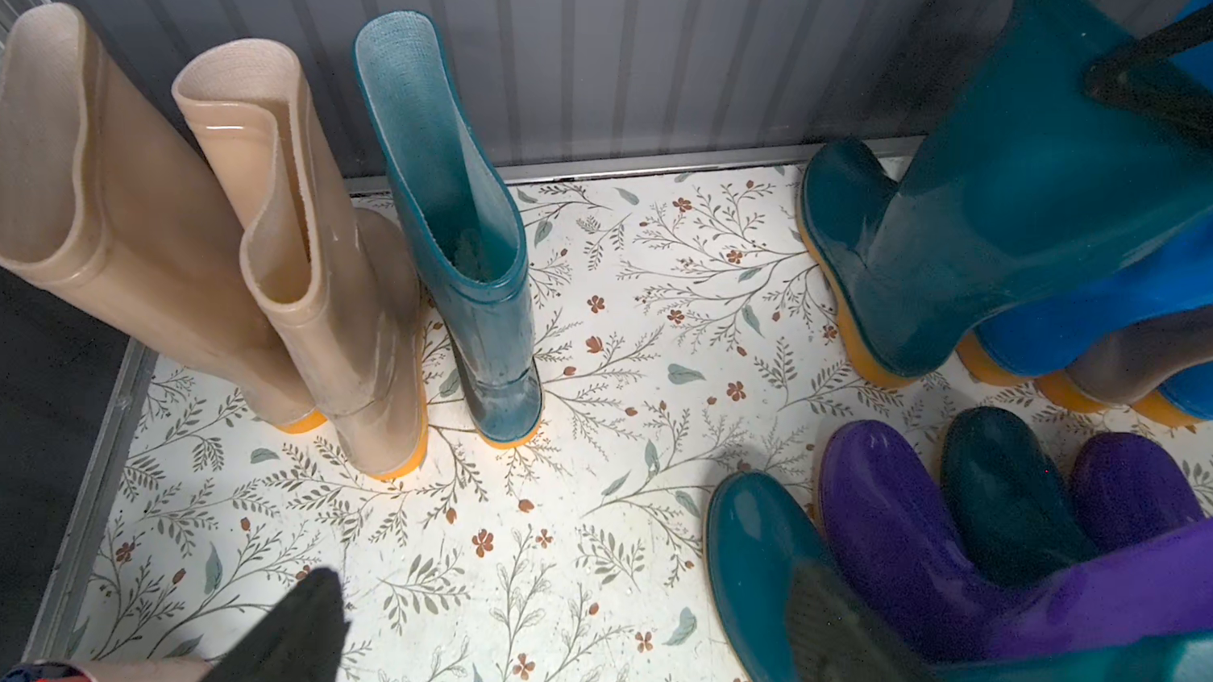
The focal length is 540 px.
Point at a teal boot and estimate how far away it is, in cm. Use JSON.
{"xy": [413, 100], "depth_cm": 25.9}
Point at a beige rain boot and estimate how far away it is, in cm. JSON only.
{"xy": [1171, 349], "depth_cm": 36.9}
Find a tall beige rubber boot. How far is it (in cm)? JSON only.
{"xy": [107, 218], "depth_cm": 23.3}
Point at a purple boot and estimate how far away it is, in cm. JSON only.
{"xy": [1187, 591], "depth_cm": 19.5}
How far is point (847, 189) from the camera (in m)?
0.519
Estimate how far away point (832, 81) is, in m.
0.569
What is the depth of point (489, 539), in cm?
40.2
